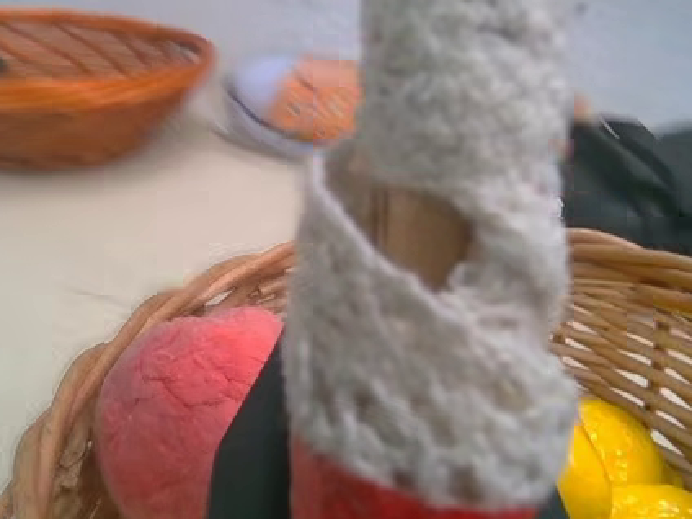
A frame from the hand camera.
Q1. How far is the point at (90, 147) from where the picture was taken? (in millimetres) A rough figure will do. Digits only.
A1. 401

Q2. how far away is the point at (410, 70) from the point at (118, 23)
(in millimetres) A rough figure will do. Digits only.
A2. 515

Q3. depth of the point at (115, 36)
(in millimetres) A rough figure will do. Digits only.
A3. 504

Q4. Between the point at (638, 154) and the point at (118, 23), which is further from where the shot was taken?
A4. point at (118, 23)

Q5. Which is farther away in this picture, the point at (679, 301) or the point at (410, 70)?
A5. point at (679, 301)

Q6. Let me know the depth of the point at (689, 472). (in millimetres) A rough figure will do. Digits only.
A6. 218

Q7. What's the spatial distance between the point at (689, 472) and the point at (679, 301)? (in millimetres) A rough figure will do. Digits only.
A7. 59

